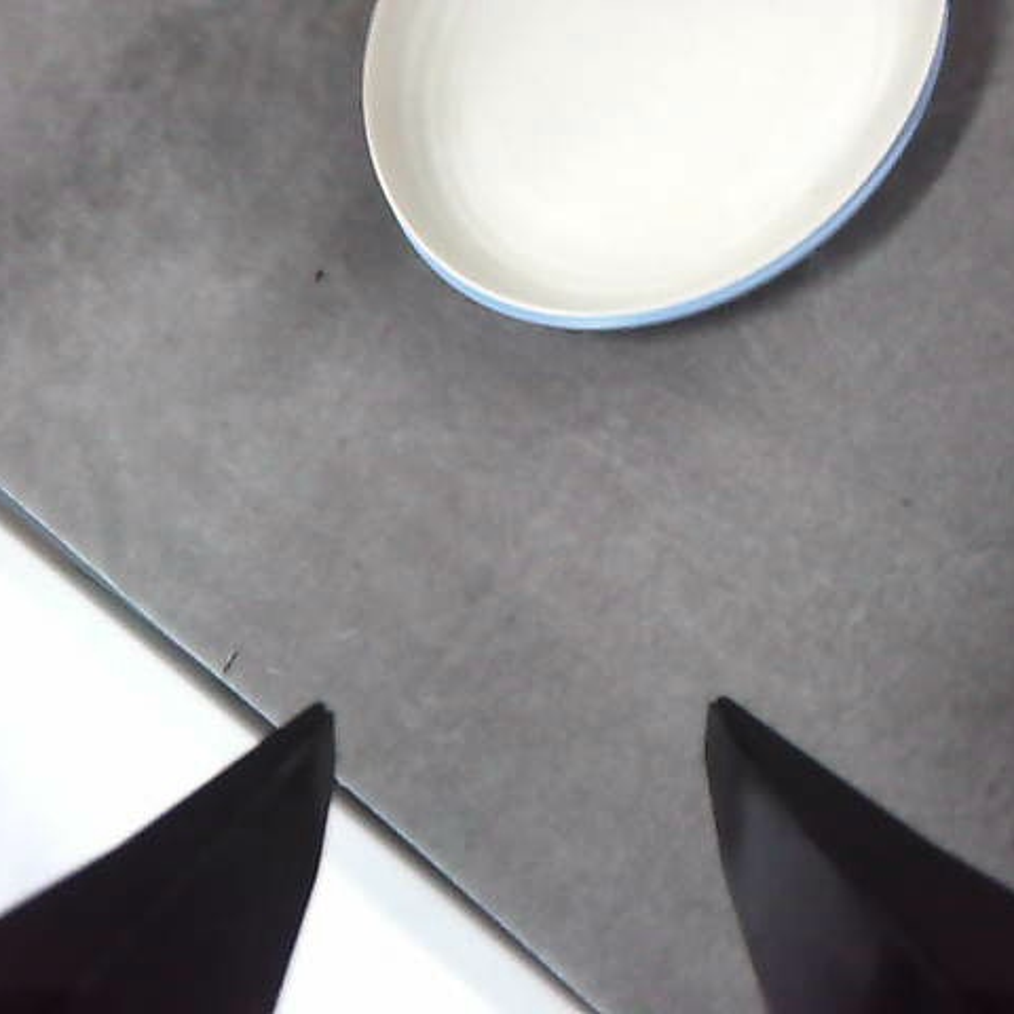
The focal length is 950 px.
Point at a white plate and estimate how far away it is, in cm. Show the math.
Position in the image: (598, 163)
Opposite edges: (374, 163), (892, 163)
Size in the image = 892 - 374 = 518 px
Physical size ≈ 18.6 cm
Distance = focal length * physical size / size in the image = 950 * 18.6 / 518 = 34.1 cm
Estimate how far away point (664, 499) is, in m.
0.317
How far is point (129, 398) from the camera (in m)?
0.412
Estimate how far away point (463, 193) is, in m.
0.366
